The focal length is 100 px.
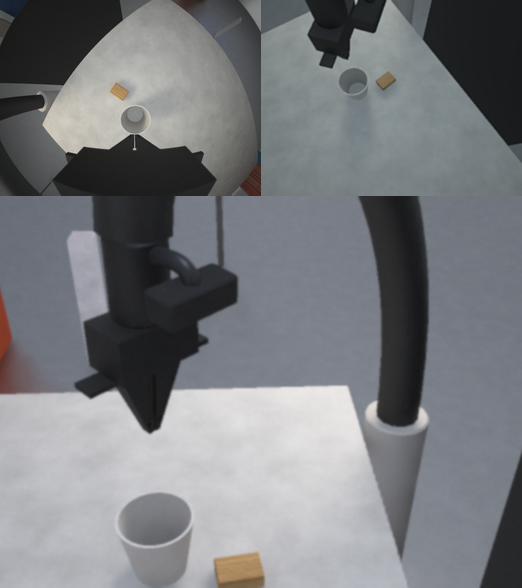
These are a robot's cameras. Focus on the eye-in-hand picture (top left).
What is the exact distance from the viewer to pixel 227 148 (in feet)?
1.13

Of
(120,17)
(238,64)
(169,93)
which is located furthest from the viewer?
(238,64)

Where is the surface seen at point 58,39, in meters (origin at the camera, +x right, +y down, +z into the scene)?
(-0.430, -0.348, 0.448)

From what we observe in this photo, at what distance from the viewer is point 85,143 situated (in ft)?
1.17

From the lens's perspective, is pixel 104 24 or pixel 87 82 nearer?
pixel 87 82

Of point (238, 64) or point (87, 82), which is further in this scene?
point (238, 64)

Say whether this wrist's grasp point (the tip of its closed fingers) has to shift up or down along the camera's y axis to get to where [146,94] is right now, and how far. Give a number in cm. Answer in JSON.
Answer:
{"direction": "up", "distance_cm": 7.1}

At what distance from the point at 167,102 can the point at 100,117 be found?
0.24 metres

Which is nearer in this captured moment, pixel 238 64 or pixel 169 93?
pixel 169 93

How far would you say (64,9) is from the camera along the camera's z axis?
1.029 ft

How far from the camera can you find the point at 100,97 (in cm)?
34.2

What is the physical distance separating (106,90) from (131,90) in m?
0.08

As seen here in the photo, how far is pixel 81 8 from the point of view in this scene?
397mm

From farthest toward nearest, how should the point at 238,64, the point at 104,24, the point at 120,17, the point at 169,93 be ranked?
the point at 238,64 > the point at 120,17 > the point at 104,24 > the point at 169,93

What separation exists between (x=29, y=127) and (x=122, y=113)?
2.10 meters

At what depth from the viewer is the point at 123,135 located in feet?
1.15

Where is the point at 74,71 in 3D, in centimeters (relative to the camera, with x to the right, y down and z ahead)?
(-20.5, -9.7, 33.8)

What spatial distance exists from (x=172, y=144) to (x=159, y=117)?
0.410 ft

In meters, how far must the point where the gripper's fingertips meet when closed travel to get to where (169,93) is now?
0.24

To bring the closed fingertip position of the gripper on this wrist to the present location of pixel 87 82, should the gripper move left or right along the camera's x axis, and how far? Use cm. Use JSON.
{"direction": "left", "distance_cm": 15.7}

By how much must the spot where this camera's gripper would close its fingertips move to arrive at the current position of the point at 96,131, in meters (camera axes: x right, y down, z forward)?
(-0.129, 0.063, 0.203)

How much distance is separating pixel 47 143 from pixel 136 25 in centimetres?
192.5

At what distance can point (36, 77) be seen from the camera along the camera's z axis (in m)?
0.49

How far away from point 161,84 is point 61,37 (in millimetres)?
624

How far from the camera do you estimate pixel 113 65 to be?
1.094ft

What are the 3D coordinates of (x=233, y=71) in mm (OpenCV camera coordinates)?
(502, -127, 316)

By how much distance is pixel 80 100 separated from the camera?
345 mm
